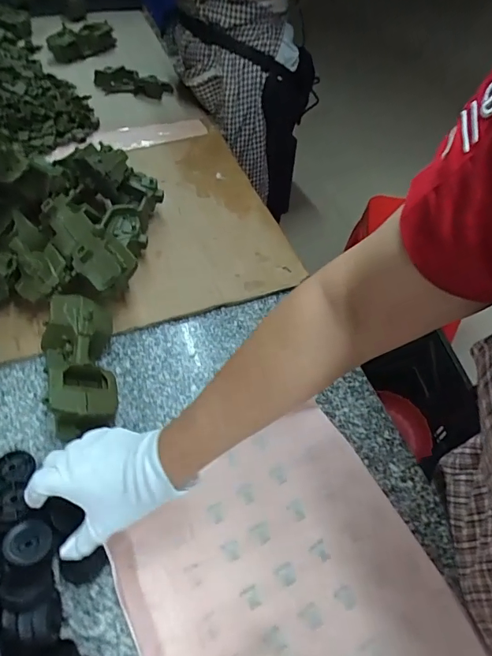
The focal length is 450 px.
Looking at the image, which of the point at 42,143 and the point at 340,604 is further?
the point at 42,143

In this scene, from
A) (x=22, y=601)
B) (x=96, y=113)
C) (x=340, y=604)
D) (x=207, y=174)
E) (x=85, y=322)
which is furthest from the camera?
(x=96, y=113)

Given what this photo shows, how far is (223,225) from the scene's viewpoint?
0.80 metres

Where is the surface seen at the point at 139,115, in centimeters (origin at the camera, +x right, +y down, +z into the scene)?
(-25.2, -50.2, 107.3)

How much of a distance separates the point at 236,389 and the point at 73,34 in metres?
1.29

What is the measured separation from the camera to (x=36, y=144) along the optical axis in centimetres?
93.9

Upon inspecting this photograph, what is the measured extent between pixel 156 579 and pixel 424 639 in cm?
26.4

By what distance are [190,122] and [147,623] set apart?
95.1 cm

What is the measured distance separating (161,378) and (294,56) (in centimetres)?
79.9

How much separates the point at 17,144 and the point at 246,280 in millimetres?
593

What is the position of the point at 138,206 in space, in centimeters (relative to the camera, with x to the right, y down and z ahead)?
(-16.8, -19.0, 71.0)

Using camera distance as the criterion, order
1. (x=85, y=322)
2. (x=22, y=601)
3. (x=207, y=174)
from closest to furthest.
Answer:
(x=22, y=601) → (x=85, y=322) → (x=207, y=174)

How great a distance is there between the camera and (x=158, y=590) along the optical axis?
17.53 inches

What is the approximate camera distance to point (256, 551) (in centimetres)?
47.6

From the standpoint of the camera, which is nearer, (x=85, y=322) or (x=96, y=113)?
(x=85, y=322)

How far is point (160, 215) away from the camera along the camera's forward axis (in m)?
0.81

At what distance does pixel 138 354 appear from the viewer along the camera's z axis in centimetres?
62.9

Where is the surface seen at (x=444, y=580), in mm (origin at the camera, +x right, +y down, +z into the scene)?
(202, 258, 464)

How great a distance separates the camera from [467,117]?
0.749 ft

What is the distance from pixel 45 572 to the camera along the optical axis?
42.3cm

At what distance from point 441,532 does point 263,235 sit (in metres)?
0.51

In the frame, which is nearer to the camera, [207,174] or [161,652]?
[161,652]

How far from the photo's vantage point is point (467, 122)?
22.8 cm
